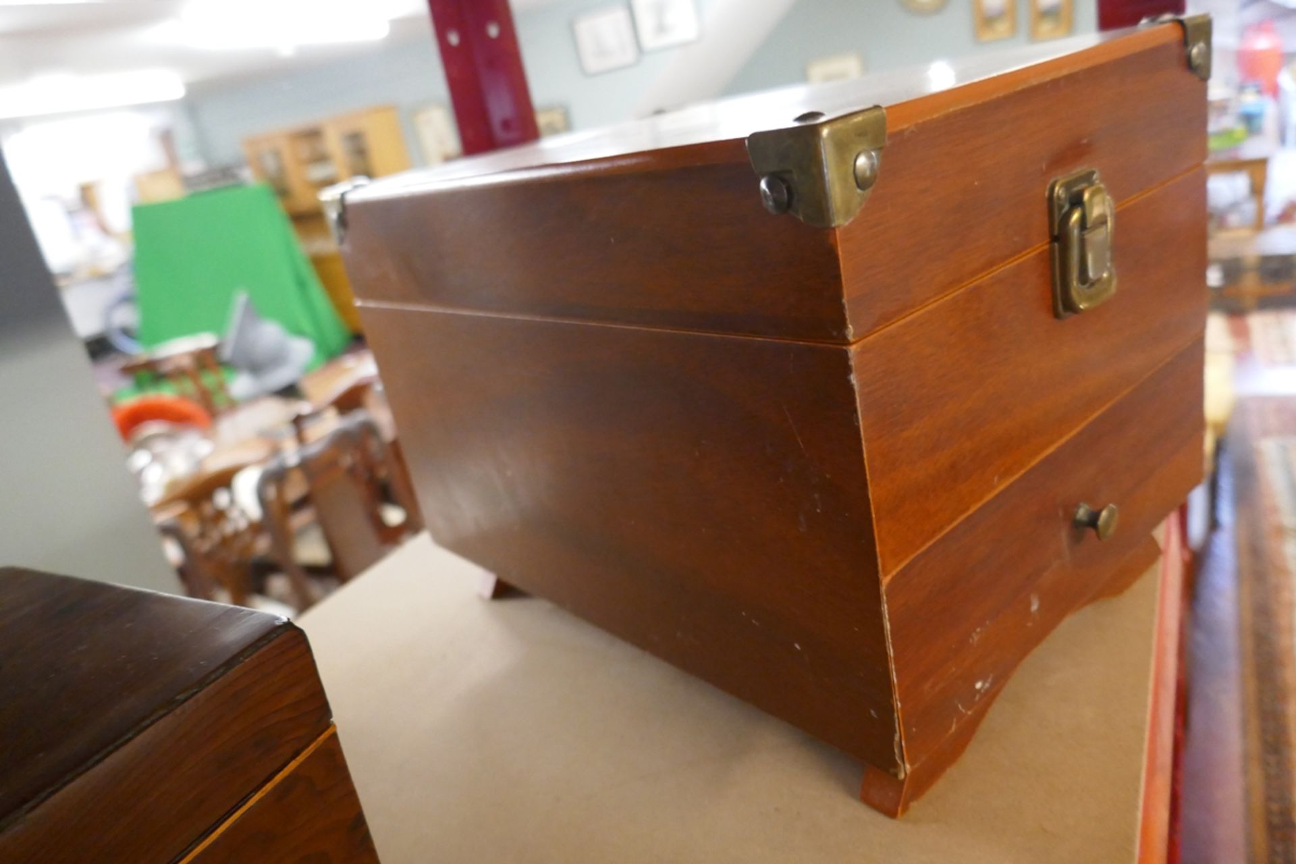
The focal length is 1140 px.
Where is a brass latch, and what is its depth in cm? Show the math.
Position in the image: (1081, 242)
Endpoints: (1081, 171), (1081, 311)
Span in pixels = 311 - 171 = 140 px
True span ≈ 5.1 cm
Distance from the camera = focal length × true span / span in pixels = 1140 × 5.1 / 140 = 41.5 cm
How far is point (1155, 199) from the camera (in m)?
0.466
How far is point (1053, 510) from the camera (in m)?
0.440
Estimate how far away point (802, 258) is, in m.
0.341
